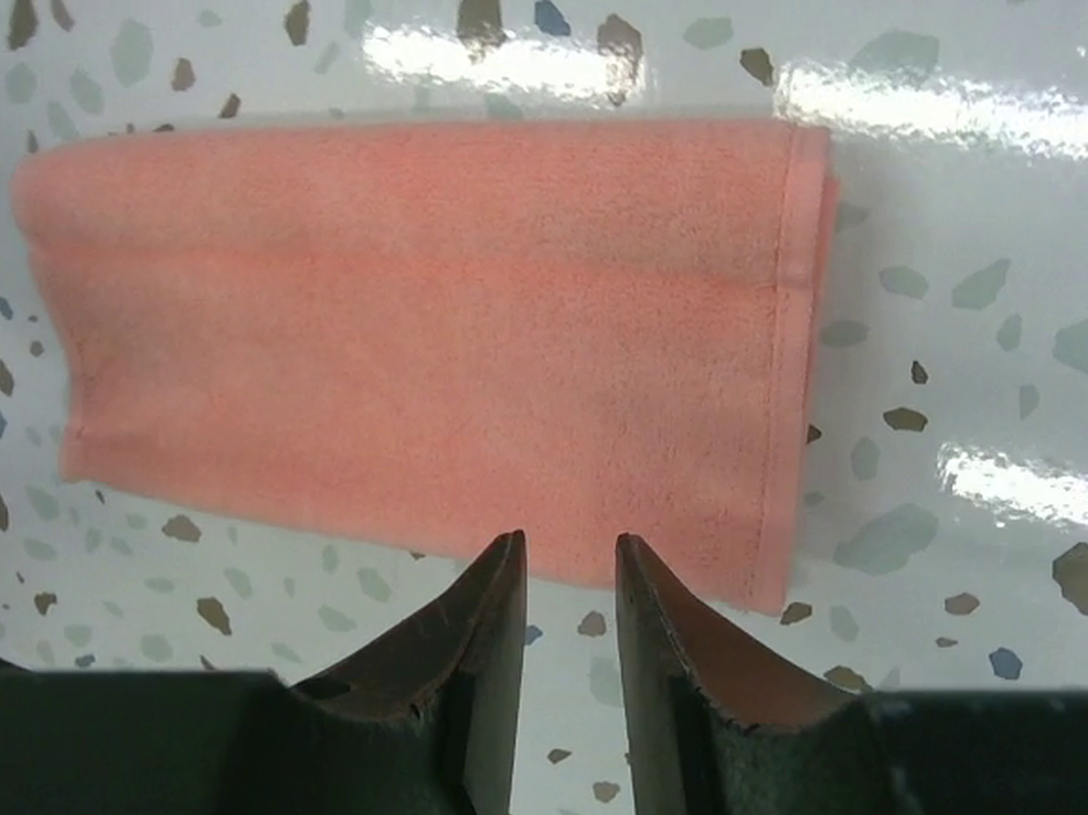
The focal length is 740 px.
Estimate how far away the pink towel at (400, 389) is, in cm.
22.1
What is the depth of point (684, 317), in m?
0.182
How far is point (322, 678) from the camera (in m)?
0.078
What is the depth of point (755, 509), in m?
0.190
